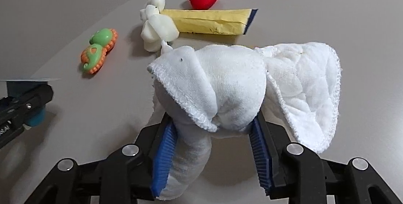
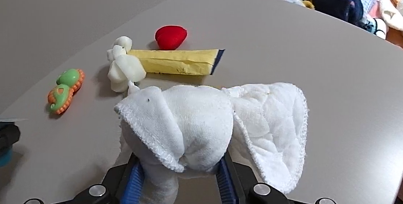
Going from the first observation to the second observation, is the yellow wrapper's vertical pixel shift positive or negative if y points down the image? Positive.
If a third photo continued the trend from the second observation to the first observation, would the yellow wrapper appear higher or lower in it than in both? Higher.
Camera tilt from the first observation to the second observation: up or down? Up.
